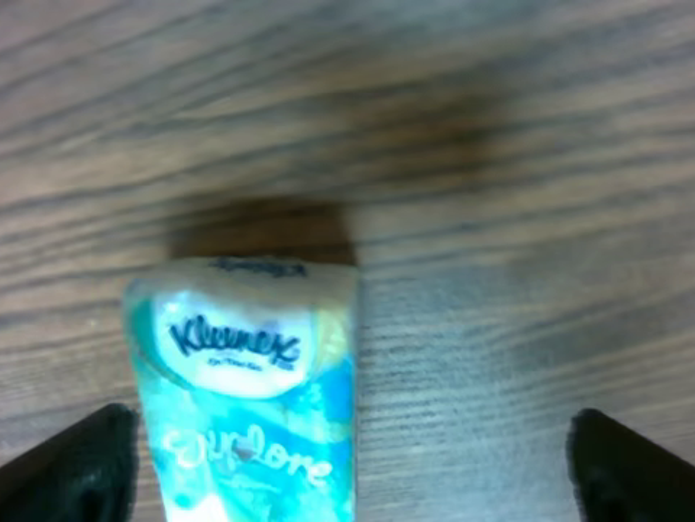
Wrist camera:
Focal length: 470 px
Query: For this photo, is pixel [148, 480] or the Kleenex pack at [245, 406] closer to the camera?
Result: the Kleenex pack at [245, 406]
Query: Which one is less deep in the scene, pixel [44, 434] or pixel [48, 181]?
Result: pixel [48, 181]
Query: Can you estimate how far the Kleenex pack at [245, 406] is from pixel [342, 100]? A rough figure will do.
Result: about 7 centimeters
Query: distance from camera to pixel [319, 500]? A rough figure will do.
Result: about 12 centimeters
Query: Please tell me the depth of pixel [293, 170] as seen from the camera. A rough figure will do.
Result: about 12 centimeters
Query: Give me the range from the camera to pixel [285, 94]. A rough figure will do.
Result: about 11 centimeters
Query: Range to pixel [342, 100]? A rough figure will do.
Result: about 11 centimeters
